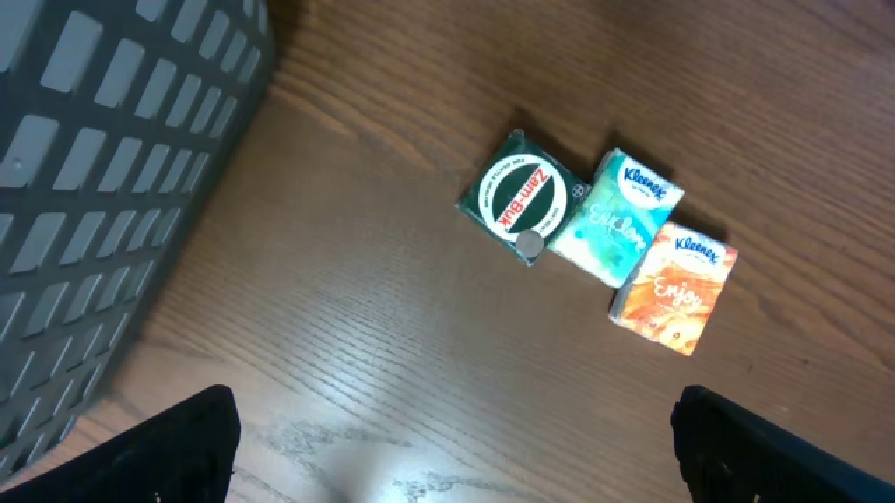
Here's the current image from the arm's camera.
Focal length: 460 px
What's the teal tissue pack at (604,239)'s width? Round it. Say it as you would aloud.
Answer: five centimetres
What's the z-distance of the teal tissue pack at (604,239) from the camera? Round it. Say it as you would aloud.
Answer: twenty-eight centimetres
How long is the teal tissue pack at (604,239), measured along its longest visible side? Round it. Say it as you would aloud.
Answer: seven centimetres
